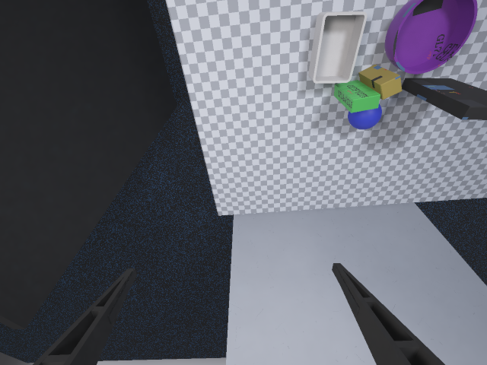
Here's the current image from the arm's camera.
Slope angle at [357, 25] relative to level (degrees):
88°
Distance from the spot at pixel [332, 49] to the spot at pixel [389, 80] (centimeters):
8.2 cm
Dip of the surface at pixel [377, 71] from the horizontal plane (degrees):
90°
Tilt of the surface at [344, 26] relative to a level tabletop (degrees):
0°
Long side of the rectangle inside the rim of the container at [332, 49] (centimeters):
6.7 cm
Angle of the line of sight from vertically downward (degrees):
38°
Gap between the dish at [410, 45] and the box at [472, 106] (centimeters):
1.1 cm
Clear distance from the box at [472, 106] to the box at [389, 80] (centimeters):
3.8 cm
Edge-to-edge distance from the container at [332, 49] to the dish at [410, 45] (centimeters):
3.9 cm
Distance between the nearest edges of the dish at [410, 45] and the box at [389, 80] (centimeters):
1.3 cm
